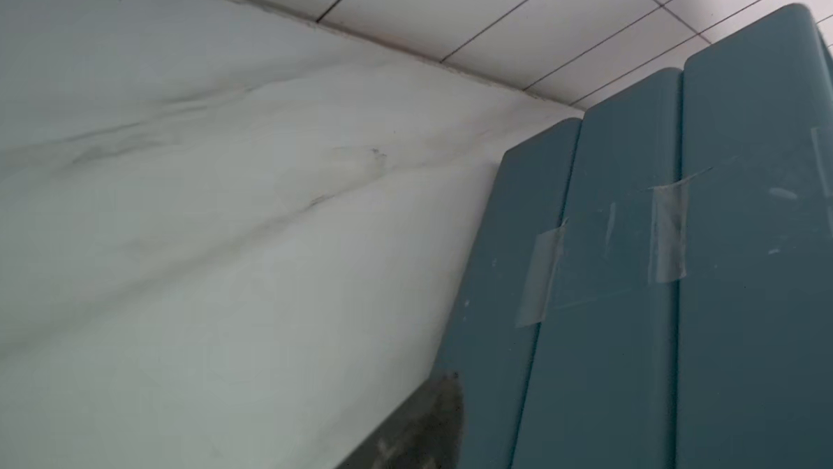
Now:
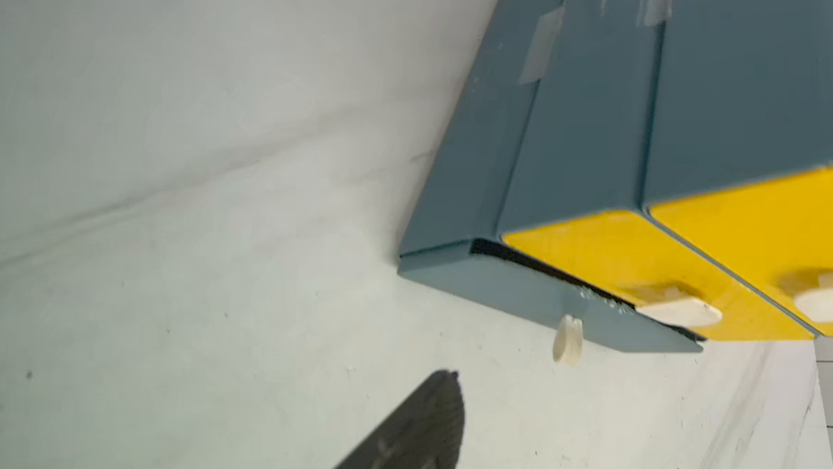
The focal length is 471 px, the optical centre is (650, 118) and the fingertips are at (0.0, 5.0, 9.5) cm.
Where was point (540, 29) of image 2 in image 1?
[537, 253]
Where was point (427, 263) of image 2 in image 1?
out of view
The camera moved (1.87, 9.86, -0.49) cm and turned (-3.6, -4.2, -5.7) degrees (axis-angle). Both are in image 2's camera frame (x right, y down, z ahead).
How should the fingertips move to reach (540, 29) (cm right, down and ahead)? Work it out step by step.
Same point in image 1: (537, 253)
Lens distortion: small
Without the rotation = (537, 253) rotated by (3.6, 4.2, 5.7) degrees = (563, 210)
Parallax in y = 210 - 29 = 181 px
Pixels from centre = 210 - 118 = 92 px
Depth = (focal length × move down - pixels from centre × move ahead) / parallax = (471 × 9.86 - 92 × (-0.49)) / 181 = (4644.06 - (-45.08)) / 181 = 4689.14 / 181 = 25.9 cm
Right of the camera ≈ -6.1 cm
Down from the camera ≈ -4.6 cm
Offset = (right, down, depth) - fingertips = (-6.1, -4.6, 25.9) - (0.0, 5.0, 9.5) = (-6.1, -9.6, 16.4) cm
Between the fingers? no
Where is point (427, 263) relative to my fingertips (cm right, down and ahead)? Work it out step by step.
Same point in image 1: out of view, so can't triangulate
Depth ≈ 21.5 cm
Right of the camera ≈ -10.2 cm
Down from the camera ≈ 6.2 cm
Offset = (right, down, depth) - fingertips = (-10.2, 6.2, 21.5) - (0.0, 5.0, 9.5) = (-10.2, 1.2, 12.0) cm
Between the fingers? no
